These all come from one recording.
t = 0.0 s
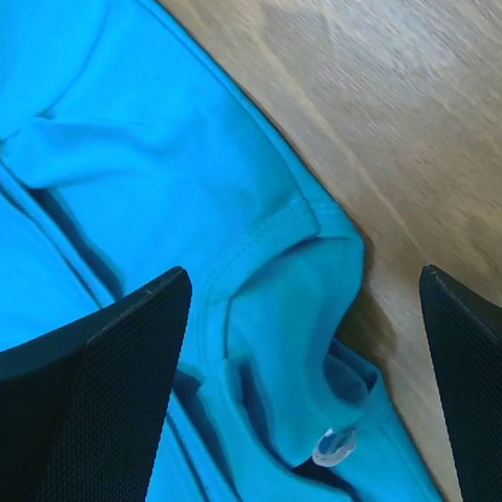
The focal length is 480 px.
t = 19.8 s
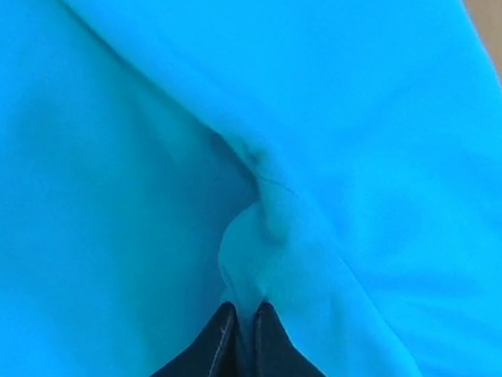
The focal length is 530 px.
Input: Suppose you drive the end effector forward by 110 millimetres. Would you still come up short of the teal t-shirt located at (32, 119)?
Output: no
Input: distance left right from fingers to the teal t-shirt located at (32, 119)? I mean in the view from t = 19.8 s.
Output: 63 millimetres left
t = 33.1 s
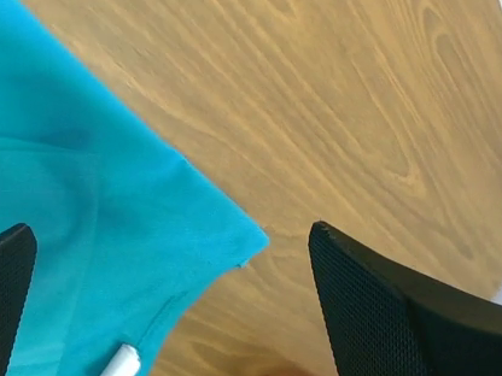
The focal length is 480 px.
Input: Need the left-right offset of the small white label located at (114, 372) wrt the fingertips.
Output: 28 millimetres left
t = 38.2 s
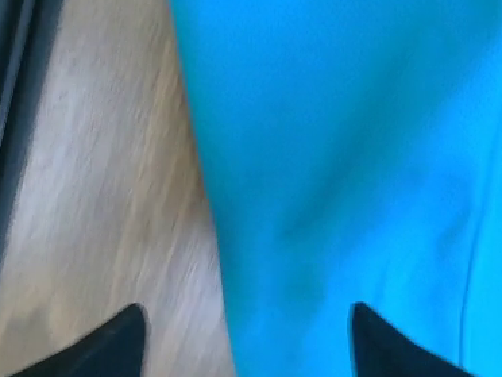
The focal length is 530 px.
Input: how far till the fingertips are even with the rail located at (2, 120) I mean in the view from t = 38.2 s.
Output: 40 millimetres
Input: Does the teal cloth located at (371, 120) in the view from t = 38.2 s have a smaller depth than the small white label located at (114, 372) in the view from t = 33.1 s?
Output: yes
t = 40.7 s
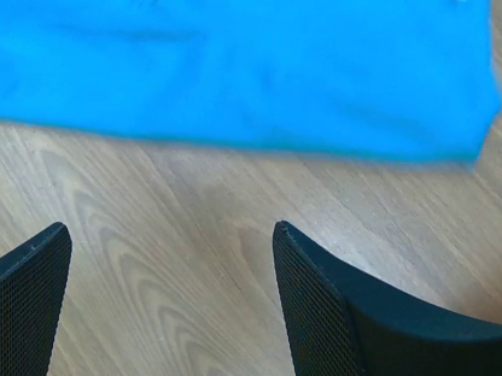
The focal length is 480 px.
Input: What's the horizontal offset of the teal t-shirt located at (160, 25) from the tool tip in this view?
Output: 10 millimetres left
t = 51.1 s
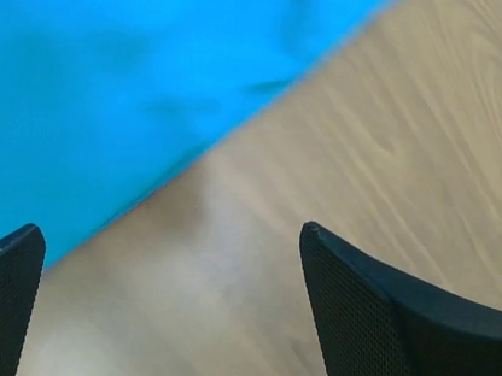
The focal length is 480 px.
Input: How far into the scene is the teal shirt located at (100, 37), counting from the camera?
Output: 209 millimetres
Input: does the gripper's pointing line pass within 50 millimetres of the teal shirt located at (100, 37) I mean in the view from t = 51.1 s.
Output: yes
